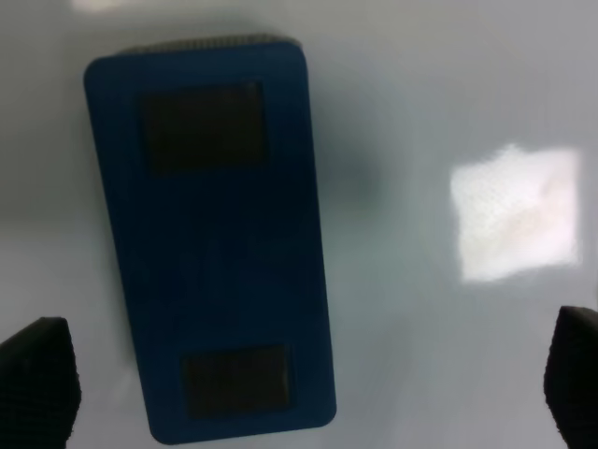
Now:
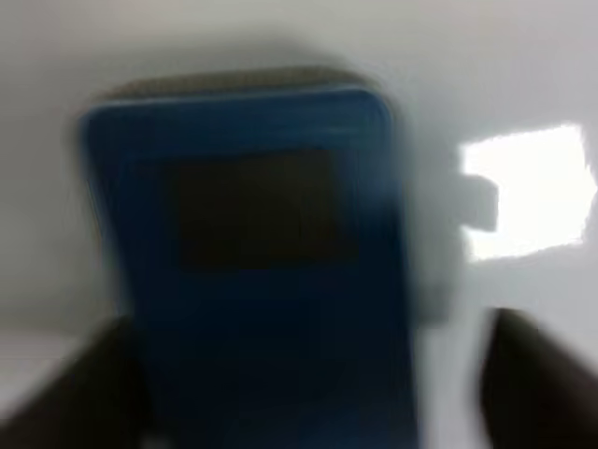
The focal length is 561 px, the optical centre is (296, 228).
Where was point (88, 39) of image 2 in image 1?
[138, 30]
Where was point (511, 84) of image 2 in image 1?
[436, 61]
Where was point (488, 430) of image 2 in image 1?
on the gripper
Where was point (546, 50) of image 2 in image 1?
[459, 37]
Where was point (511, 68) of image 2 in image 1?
[435, 50]
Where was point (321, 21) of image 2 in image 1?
[301, 17]
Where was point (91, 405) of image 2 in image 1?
on the gripper
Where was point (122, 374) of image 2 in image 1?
on the gripper
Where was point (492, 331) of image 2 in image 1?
on the gripper
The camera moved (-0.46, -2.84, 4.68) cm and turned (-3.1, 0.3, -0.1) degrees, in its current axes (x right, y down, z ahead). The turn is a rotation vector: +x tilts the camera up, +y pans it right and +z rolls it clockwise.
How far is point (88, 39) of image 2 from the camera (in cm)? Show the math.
Same point in image 1: (138, 30)
Lens distortion: small
Without the rotation = (138, 30) rotated by (3.1, -0.3, 0.1) degrees = (132, -5)
Disparity in x = 132 - 88 = 44 px
Pixels from centre = 132 - 296 = -164 px
Depth = (focal length · move right - pixels from centre · move ahead) / disparity = (561 · (-0.46) - (-164) · 4.68) / 44 = (-258.06 - (-767.52)) / 44 = 509.46 / 44 = 11.6 cm
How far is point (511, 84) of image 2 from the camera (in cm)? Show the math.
Same point in image 1: (436, 61)
Lens distortion: small
Without the rotation = (436, 61) rotated by (3.1, -0.3, 0.1) degrees = (436, 28)
Disparity in x = 436 - 511 = -75 px
Pixels from centre = 436 - 296 = 140 px
Depth = (focal length · move right - pixels from centre · move ahead) / disparity = (561 · (-0.46) - 140 · 4.68) / (-75) = (-258.06 - 655.2) / (-75) = -913.26 / (-75) = 12.2 cm
